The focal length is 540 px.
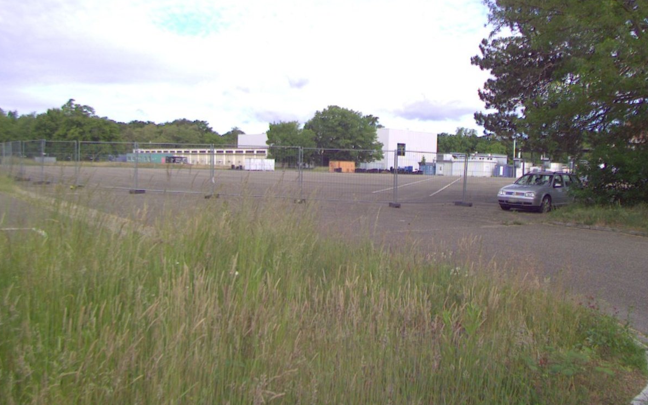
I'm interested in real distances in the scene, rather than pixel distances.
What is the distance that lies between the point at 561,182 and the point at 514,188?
5.74ft

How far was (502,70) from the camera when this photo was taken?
2312 cm

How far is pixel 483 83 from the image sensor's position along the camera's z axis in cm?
2390

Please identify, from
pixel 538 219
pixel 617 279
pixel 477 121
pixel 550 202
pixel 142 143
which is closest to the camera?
pixel 617 279

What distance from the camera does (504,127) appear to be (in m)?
24.6

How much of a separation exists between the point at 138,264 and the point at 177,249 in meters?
1.43

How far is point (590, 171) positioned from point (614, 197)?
1.05 metres

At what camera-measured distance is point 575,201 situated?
17287 mm

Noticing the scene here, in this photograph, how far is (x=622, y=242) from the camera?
11413mm

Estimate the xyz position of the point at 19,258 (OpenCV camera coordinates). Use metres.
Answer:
(-1.99, 0.35, 3.63)

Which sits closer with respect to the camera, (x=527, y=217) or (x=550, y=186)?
(x=527, y=217)

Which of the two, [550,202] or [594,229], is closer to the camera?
[594,229]

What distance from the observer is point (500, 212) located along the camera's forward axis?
60.0ft

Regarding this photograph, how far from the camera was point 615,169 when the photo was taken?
55.8 feet

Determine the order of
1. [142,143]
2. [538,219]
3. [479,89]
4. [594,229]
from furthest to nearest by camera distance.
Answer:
[479,89] > [142,143] > [538,219] > [594,229]

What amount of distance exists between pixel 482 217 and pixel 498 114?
8.32m

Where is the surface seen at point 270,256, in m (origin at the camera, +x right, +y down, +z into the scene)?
(-0.50, 0.49, 5.21)

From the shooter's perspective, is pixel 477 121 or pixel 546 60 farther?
pixel 546 60

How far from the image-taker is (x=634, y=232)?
13.7 metres

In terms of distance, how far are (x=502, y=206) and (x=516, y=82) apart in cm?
545

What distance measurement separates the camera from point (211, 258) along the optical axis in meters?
5.28

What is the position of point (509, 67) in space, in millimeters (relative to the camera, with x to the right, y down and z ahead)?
(7854, -5504, 22573)

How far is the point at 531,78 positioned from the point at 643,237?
11364 millimetres
